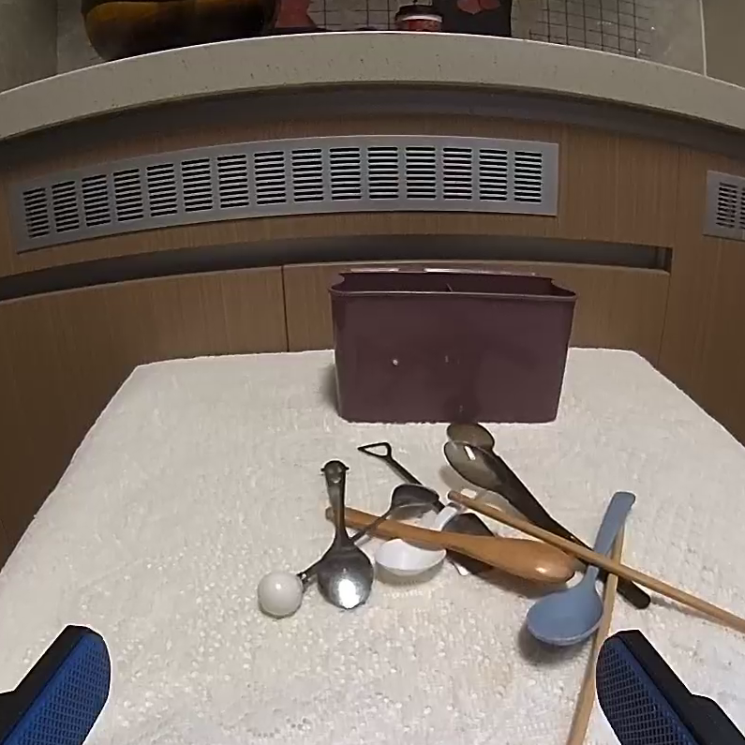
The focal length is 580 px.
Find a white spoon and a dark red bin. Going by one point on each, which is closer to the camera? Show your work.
White spoon: at (410, 559), depth ≈ 29.6 cm
Dark red bin: at (453, 355), depth ≈ 41.9 cm
Comparison: 29.6 < 41.9
Closer: white spoon
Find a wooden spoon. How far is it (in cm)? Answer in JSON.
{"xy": [490, 553], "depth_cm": 28.4}
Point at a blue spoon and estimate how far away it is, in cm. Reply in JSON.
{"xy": [574, 604], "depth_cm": 25.8}
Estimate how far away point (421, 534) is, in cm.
30.9
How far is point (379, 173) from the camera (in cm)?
52.1
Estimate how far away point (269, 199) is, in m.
0.530
